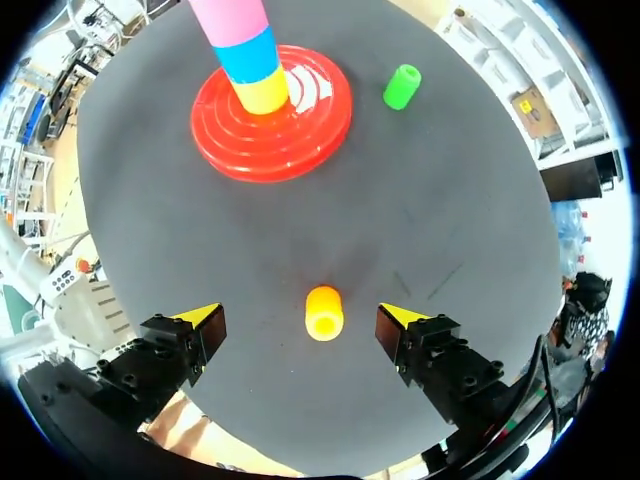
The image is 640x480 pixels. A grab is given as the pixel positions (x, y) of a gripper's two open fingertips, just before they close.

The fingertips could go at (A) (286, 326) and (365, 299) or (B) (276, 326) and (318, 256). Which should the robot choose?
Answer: A

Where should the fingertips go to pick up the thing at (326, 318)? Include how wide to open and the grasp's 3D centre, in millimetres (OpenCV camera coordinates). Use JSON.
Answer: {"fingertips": [[294, 311], [352, 305]], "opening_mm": 49, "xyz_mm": [13, 63, 170]}

